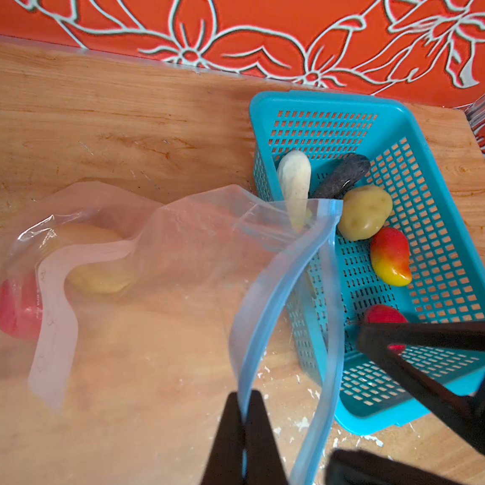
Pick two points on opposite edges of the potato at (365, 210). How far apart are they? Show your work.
Physical span ≈ 7.6 cm
Edge pixels: (360, 239), (371, 185)
Span in pixels = √((371 − 360)² + (239 − 185)²) = 55 px
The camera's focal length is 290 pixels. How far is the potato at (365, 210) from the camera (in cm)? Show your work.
Distance = focal length × physical span / span in pixels = 290 × 7.6 / 55 = 40.1 cm
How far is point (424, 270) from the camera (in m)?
0.406
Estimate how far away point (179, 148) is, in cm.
40.8
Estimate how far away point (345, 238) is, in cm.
43.6
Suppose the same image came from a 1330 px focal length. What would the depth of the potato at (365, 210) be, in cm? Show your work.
Distance = focal length × physical span / span in pixels = 1330 × 7.6 / 55 = 183.8 cm
